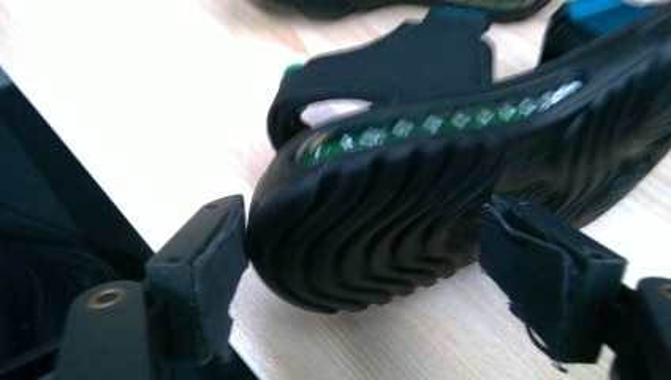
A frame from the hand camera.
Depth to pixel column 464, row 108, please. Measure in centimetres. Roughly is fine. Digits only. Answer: 9
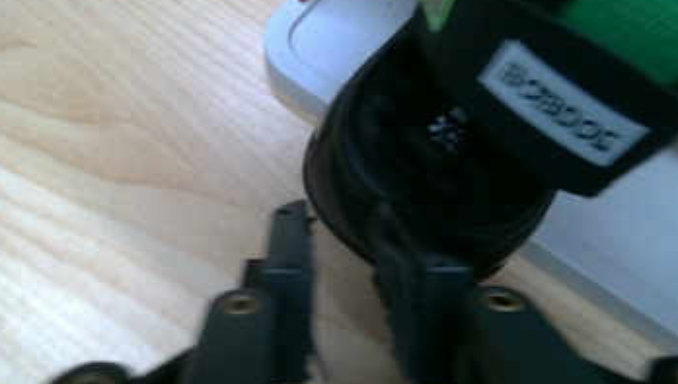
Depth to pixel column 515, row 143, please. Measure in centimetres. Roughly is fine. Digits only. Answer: 7
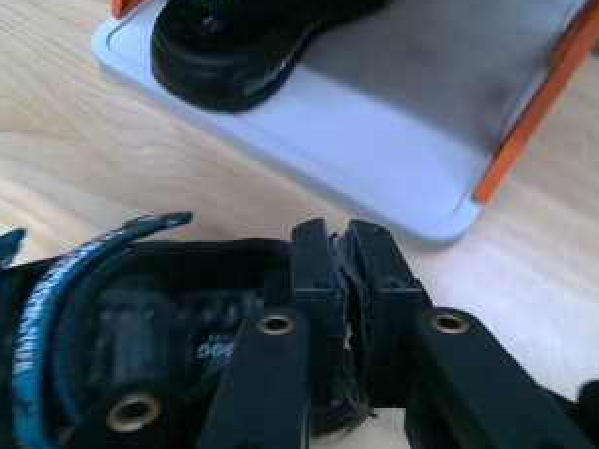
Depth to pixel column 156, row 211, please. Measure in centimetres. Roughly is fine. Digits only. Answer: 22
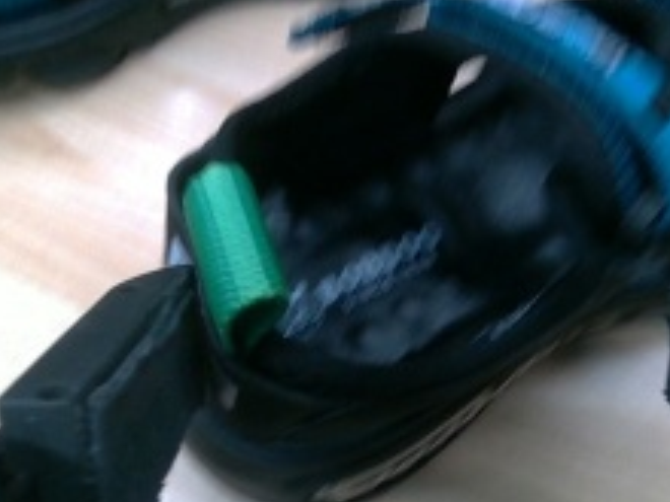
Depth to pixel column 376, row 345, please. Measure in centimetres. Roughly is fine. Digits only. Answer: 12
